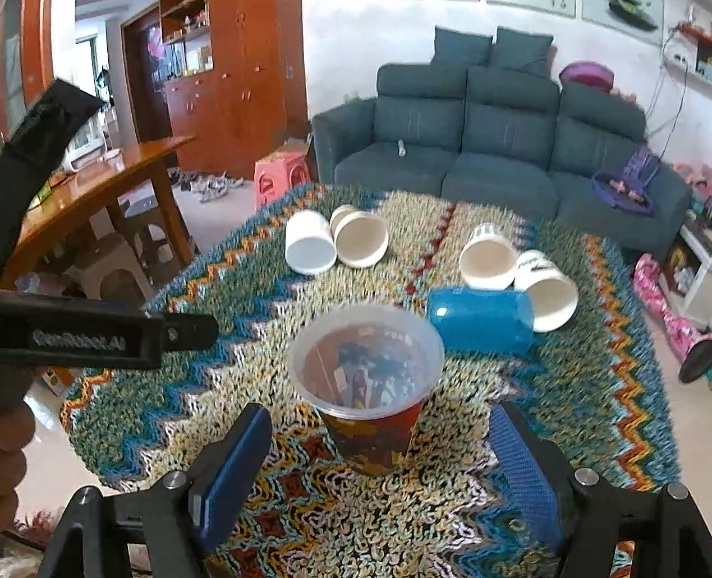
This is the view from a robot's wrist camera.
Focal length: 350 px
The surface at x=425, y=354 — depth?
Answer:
20 centimetres
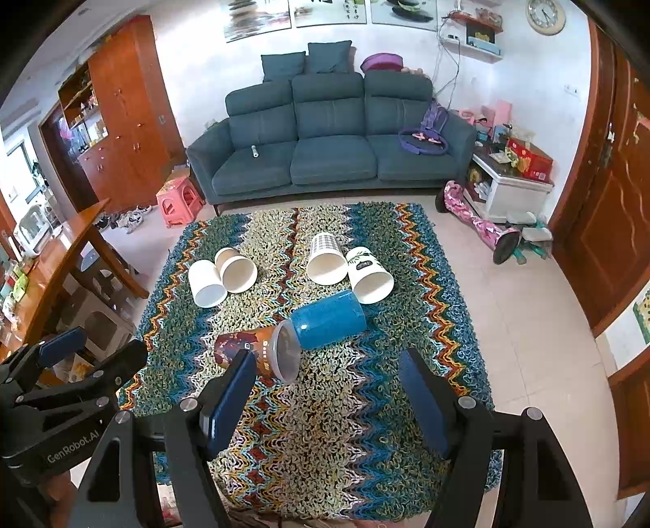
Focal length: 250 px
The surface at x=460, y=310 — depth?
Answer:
40 centimetres
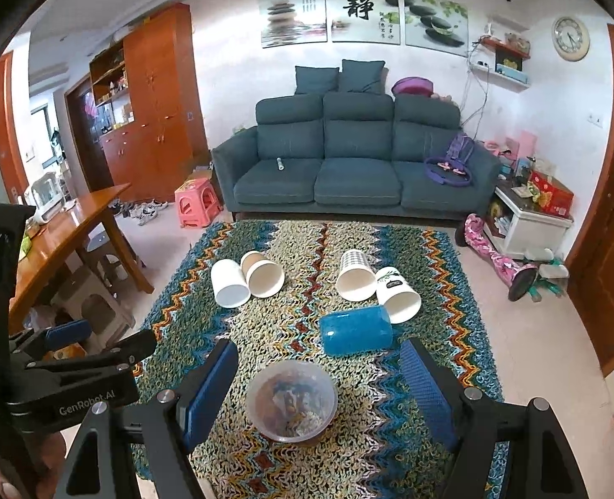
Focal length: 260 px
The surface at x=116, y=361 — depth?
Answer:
10 centimetres
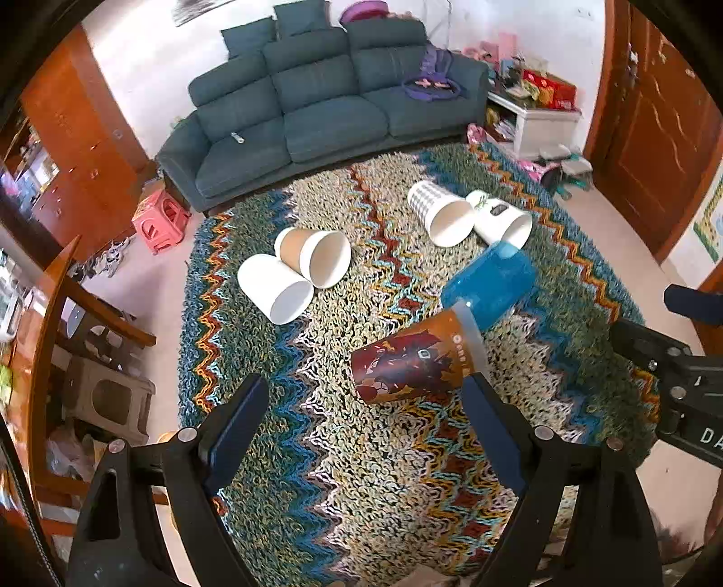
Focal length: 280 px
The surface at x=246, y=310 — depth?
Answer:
35 centimetres
